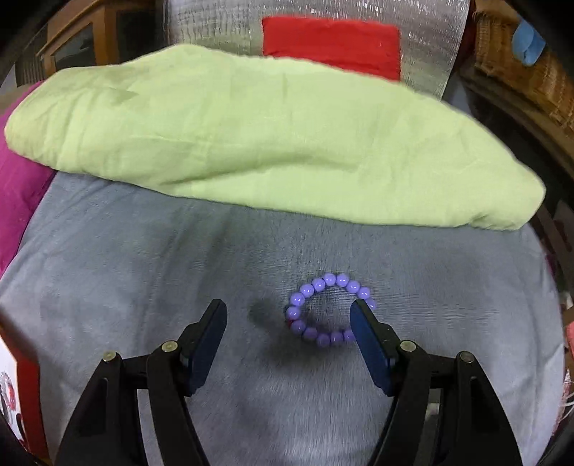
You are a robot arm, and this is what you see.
**Could you estimate how far point (118, 318) is from the camera (inches)?**
5.1

**Give me the depth of the grey plush blanket at pixel (143, 272). Give it in inches.**
6.0

**Can you measure the grey plush blanket at pixel (143, 272) to the long light-green cushion at pixel (269, 143) (inches)?**
5.9

**From where this photo was taken, how far away is the long light-green cushion at pixel (269, 143) (inches)?**
6.6

